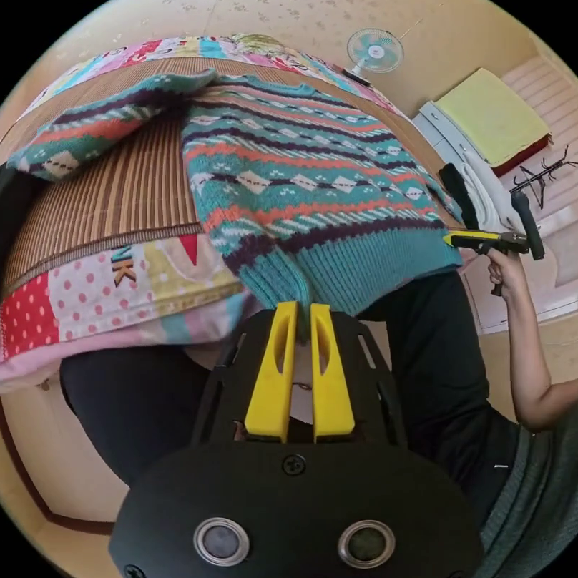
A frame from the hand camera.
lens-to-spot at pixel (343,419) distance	60 millimeters.
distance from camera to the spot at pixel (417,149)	818 millimeters.
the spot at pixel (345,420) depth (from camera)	59 millimeters.
